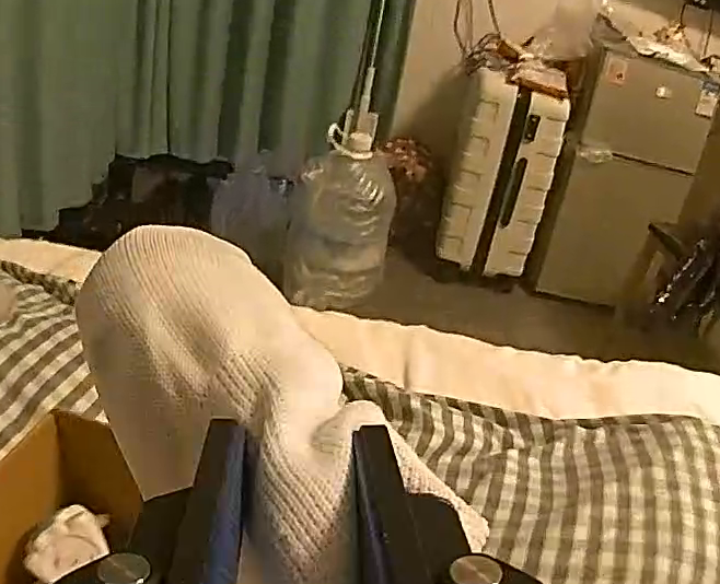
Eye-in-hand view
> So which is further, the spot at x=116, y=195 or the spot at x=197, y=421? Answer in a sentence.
The spot at x=116, y=195 is more distant.
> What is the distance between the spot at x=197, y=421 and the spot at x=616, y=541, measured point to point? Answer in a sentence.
The distance is about 1.1 ft.
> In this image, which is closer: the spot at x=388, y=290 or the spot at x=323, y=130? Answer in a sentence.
The spot at x=388, y=290 is nearer.
